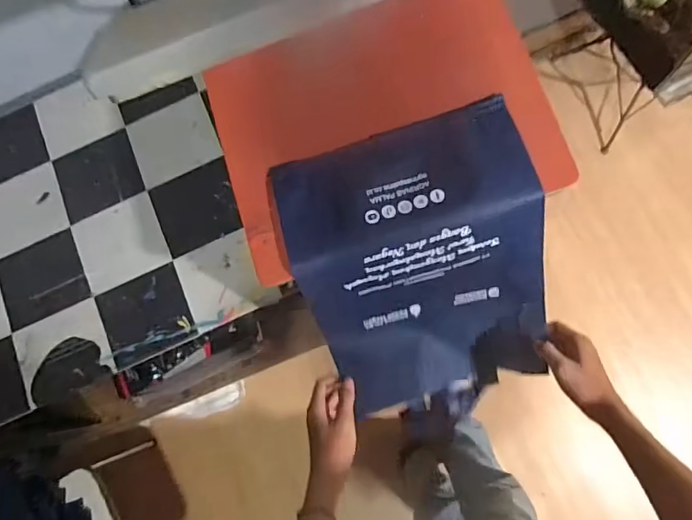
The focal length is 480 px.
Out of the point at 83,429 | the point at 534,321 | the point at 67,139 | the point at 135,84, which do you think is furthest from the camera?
the point at 83,429

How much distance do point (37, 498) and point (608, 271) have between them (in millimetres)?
1604

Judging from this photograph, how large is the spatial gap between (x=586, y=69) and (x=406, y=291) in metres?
1.30

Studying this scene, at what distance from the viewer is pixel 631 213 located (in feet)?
4.82

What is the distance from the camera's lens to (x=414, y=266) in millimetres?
584

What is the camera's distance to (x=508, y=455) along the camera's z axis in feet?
4.57

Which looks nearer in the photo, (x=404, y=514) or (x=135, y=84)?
(x=135, y=84)

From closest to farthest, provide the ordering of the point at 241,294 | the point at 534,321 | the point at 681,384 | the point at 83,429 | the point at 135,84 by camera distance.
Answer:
the point at 135,84, the point at 534,321, the point at 241,294, the point at 83,429, the point at 681,384

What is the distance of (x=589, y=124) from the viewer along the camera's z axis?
155.2 centimetres

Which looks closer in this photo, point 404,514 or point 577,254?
point 404,514

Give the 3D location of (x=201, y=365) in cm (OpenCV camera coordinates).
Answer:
(-34.2, 24.8, 113.1)

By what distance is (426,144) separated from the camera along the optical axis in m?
0.57

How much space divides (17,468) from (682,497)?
1.22 metres

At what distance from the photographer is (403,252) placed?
560 mm

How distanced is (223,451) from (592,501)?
3.558 feet

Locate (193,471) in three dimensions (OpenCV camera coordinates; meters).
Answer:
(-0.466, 0.646, 1.465)

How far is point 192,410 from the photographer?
145.4 cm

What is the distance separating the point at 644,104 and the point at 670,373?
2.597ft

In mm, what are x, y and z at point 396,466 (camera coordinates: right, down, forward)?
(144, 590, 1369)

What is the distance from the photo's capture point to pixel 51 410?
43.29 inches

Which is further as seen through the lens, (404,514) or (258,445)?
(258,445)

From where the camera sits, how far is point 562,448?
1373mm

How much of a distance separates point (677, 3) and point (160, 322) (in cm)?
114.9
